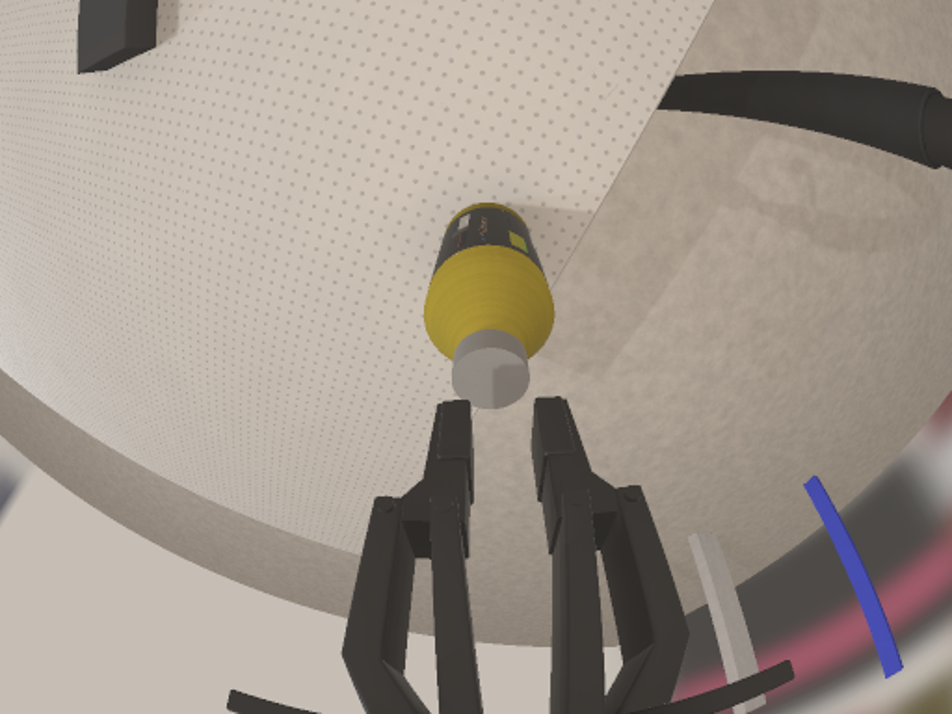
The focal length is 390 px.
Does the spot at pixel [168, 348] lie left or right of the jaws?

Left.

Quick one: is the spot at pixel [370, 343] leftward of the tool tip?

Yep.

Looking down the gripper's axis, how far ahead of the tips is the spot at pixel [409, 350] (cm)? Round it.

18 centimetres.

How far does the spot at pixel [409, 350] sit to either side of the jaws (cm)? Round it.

Left: 7 centimetres.

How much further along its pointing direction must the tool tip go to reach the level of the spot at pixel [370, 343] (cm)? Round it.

18 centimetres.

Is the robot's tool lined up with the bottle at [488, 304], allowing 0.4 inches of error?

Nope.

